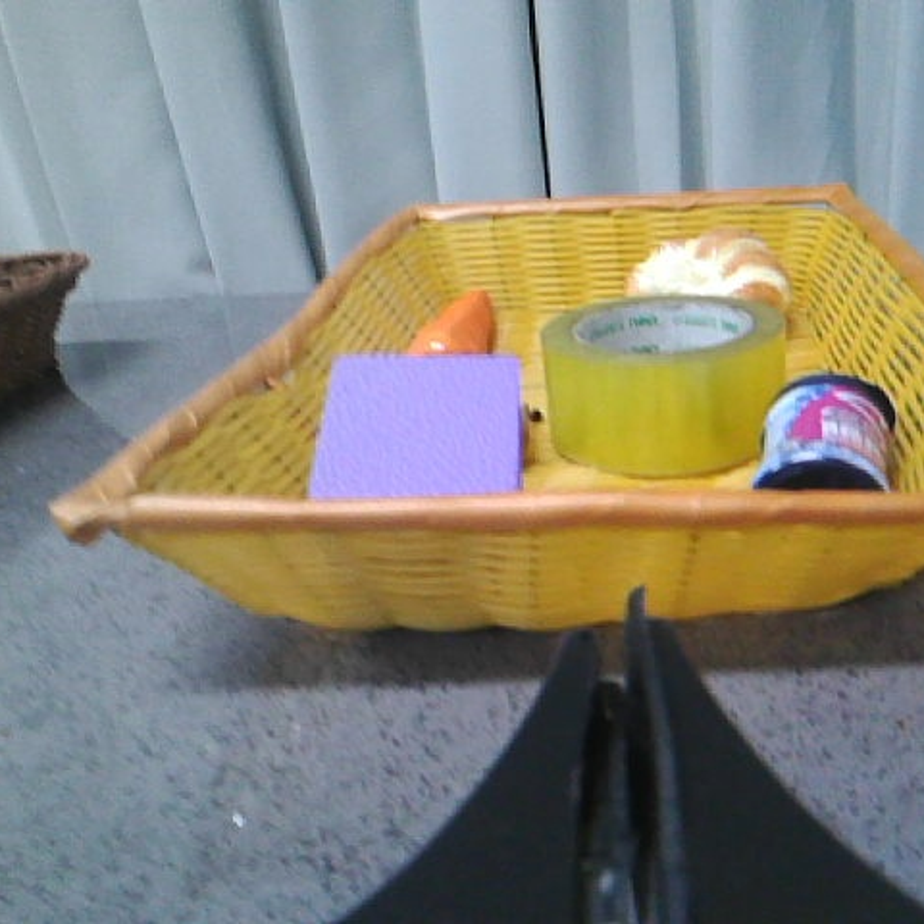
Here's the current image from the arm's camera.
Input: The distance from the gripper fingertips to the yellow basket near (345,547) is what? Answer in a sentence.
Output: The gap between the jaw tips and the yellow basket near (345,547) is about 16.6 centimeters.
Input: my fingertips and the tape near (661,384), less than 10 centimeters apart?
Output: nope
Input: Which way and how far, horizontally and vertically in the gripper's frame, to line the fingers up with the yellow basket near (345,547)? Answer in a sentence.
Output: To line the gripper up with the yellow basket near (345,547) in its own frame, it should move 7.6 centimeters to the left and 5.0 centimeters down.
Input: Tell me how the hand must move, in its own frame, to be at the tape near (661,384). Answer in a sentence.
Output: The TCP reaches the tape near (661,384) after a tool-frame translation of 1.9 centimeters to the right, 4.2 centimeters down and 26.7 centimeters forward.
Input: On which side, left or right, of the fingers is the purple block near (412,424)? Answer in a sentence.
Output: The side of the gripper that the purple block near (412,424) is on is the left.
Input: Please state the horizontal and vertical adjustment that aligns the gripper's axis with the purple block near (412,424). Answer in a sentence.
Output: In the gripper's own frame, pointing the fingers straight at the purple block near (412,424) calls for a shift of 6.2 centimeters to the left and 2.6 centimeters down.
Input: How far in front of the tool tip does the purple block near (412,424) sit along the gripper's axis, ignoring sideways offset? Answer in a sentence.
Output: The approach depth from the fingertips to the purple block near (412,424) is about 17.5 centimeters.
